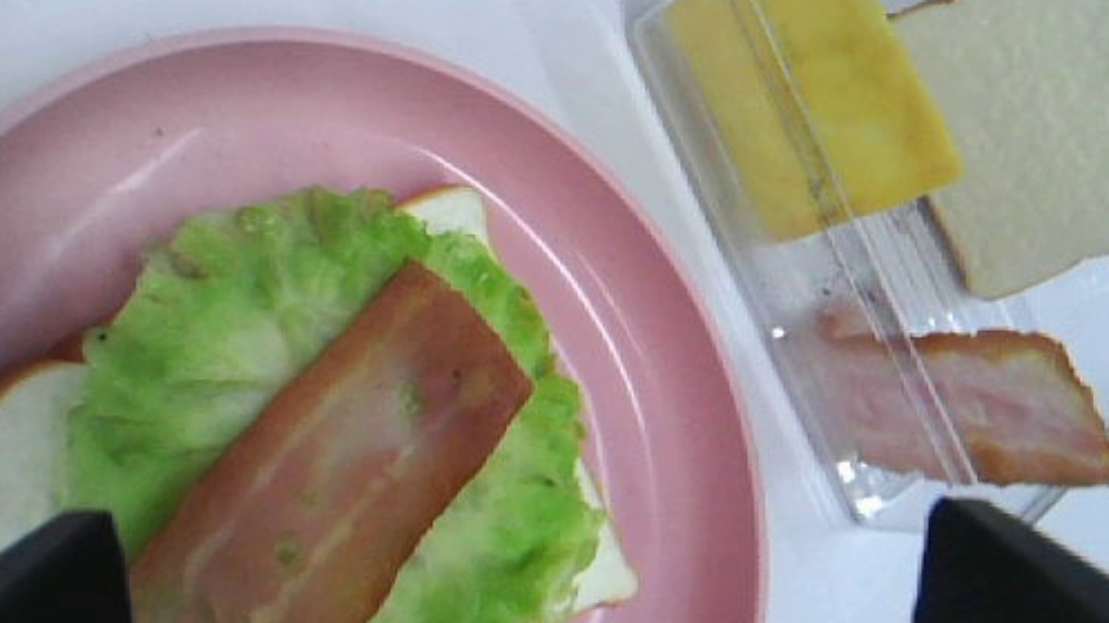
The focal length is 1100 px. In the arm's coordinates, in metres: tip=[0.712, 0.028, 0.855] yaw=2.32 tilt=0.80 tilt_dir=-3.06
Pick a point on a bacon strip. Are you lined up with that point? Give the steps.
Bacon strip: at (313, 532)
Spot straight below the gripper: (215, 569)
Offset right in the image ≈ 0.018 m
Offset up in the image ≈ 0.006 m
Image right, in the arm's axes = (cos(yaw), sin(yaw)) = (cos(2.32), sin(2.32)) = (-0.681, 0.732)
Image up, in the arm's axes = (-sin(yaw), cos(yaw)) = (-0.732, -0.681)
Move = offset right * image right + offset up * image up = 0.018 * (-0.681, 0.732) + 0.006 * (-0.732, -0.681) = (-0.017, 0.009) m
Target = tip + move = (0.712, 0.028) + (-0.017, 0.009) = (0.695, 0.037) m
Distance to move = sqrt((-0.017)^2 + 0.009^2) = 0.019 m
Lined up (within 0.02 m)? 0.019 < 0.02, so yes
